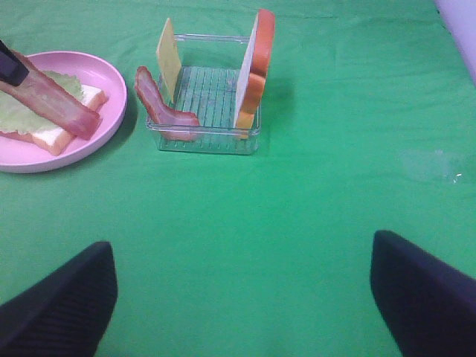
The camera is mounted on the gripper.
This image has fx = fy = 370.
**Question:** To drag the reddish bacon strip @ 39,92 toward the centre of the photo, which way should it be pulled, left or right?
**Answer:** right

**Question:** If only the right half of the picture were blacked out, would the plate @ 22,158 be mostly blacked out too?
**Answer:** no

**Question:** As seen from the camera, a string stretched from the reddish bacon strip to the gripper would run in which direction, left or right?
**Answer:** right

